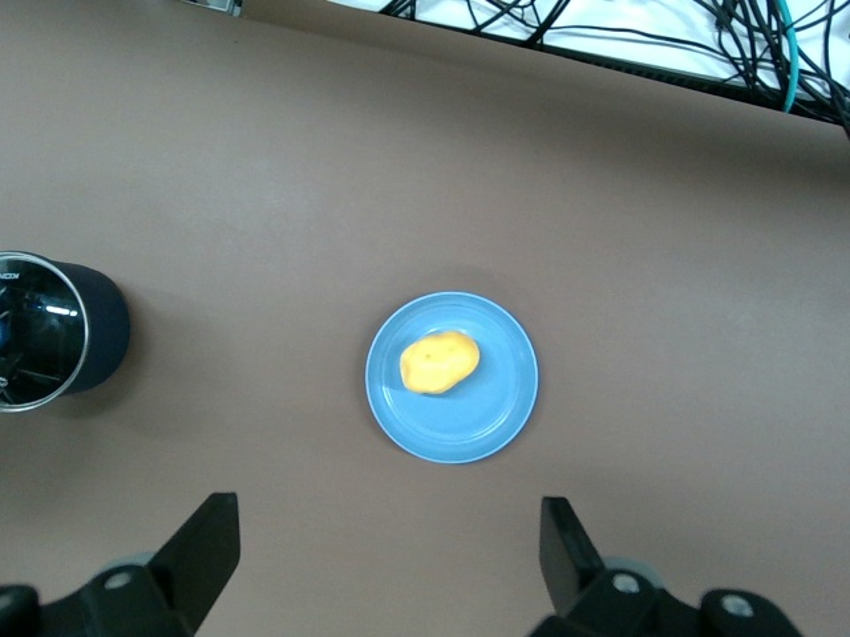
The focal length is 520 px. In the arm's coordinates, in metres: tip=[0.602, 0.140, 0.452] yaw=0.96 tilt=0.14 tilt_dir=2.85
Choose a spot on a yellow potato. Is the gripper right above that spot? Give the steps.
Yellow potato: at (438, 361)
Where the gripper would land: (432, 382)
Offset right in the image ≈ 0.008 m
Offset up in the image ≈ 0.024 m
Image right, in the arm's axes = (cos(yaw), sin(yaw)) = (cos(0.96), sin(0.96)) = (0.574, 0.819)
Image up, in the arm's axes = (-sin(yaw), cos(yaw)) = (-0.819, 0.574)
Move = offset right · image right + offset up · image up = 0.008 · (0.574, 0.819) + 0.024 · (-0.819, 0.574) = (-0.015, 0.020) m
Target = tip + move = (0.602, 0.140) + (-0.015, 0.020) = (0.587, 0.160) m
Length of the move = √((-0.015)² + 0.020²) = 0.025 m
Lined up (within 0.02 m)? 0.025 ≥ 0.02, so no
